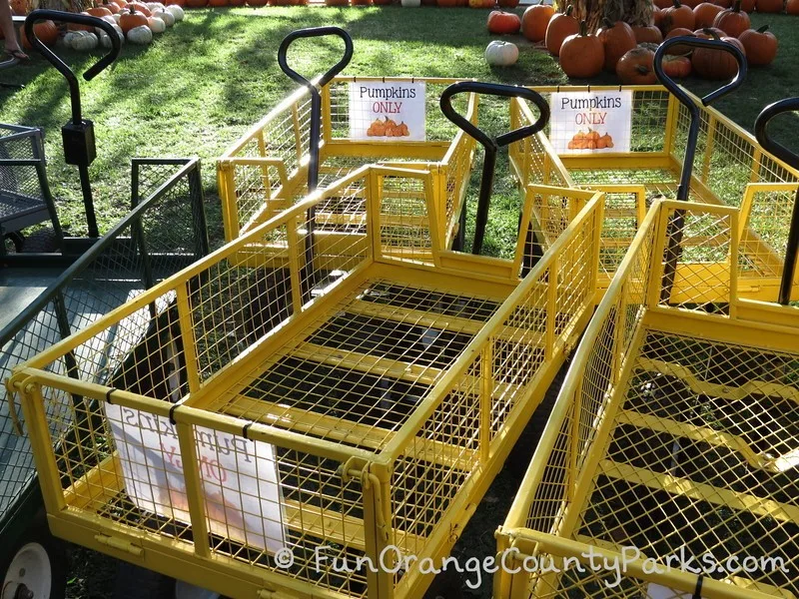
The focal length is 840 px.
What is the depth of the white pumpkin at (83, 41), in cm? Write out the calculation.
Edges: (69, 41), (98, 41)
True span ≈ 39.3 cm
Span in the image = 98 - 69 = 29 px
Distance from the camera = focal length · true span / span in the image = 840 · 39.3 / 29 = 1138.3 cm
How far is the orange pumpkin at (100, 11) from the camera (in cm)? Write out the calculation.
Edges: (87, 13), (109, 9)
True span ≈ 31.7 cm
Span in the image = √((109 - 87)² + (13 - 9)²) = 22 px
Distance from the camera = focal length · true span / span in the image = 840 · 31.7 / 22 = 1210.4 cm
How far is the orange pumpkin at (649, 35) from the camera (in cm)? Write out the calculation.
Edges: (635, 35), (662, 34)
True span ≈ 34.0 cm
Span in the image = √((662 - 635)² + (35 - 34)²) = 27 px
Distance from the camera = focal length · true span / span in the image = 840 · 34.0 / 27 = 1057.8 cm
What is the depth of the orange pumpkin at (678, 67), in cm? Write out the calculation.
Edges: (662, 66), (691, 66)
True span ≈ 35.7 cm
Span in the image = 691 - 662 = 29 px
Distance from the camera = focal length · true span / span in the image = 840 · 35.7 / 29 = 1034.1 cm
